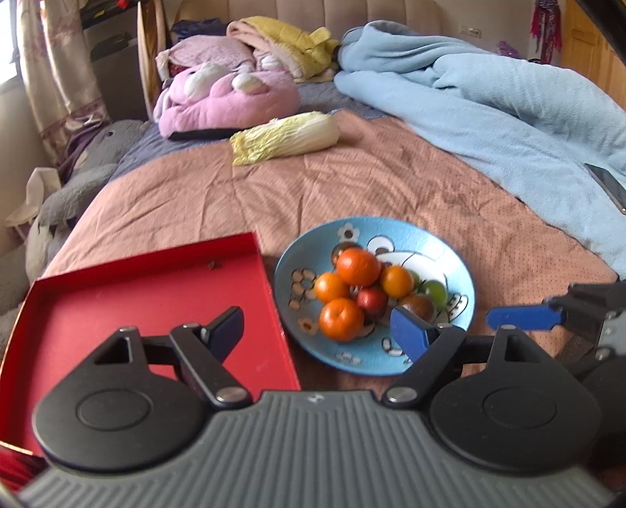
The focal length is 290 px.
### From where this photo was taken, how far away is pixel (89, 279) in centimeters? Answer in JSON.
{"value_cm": 28.3}

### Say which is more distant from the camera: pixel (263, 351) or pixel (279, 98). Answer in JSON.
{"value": "pixel (279, 98)"}

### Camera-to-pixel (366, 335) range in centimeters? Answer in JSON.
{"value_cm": 26.0}

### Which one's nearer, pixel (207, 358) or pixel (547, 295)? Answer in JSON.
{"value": "pixel (207, 358)"}

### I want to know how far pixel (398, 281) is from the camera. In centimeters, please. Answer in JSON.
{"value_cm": 26.0}

